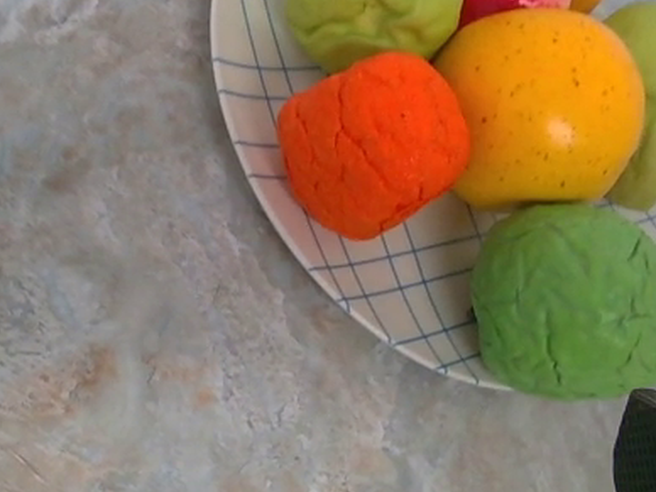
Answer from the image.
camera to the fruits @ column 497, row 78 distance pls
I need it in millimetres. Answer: approx. 222mm
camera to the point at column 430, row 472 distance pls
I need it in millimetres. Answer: approx. 241mm
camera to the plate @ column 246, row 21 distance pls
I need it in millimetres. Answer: approx. 245mm
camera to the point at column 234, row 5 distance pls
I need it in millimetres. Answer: approx. 242mm
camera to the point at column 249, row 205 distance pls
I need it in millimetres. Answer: approx. 234mm
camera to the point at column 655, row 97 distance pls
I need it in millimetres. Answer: approx. 284mm
